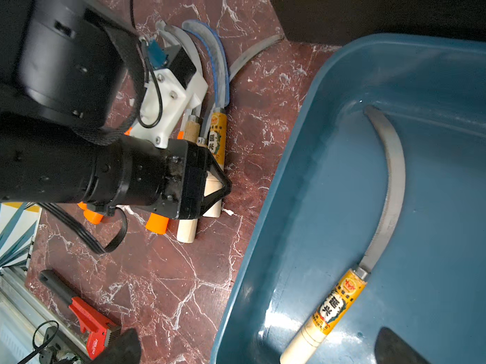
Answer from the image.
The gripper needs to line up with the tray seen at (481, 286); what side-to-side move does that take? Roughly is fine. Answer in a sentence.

In the left-right direction, the tray seen at (481, 286) is displaced from the claw by 8 in right.

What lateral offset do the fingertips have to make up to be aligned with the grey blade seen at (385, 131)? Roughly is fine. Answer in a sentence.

With respect to the gripper tips, the lateral displacement of the grey blade seen at (385, 131) is 5 in right.

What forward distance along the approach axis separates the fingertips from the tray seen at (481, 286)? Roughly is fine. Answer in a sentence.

Looking down the gripper's axis, the fingertips are behind the tray seen at (481, 286) by 4 in.

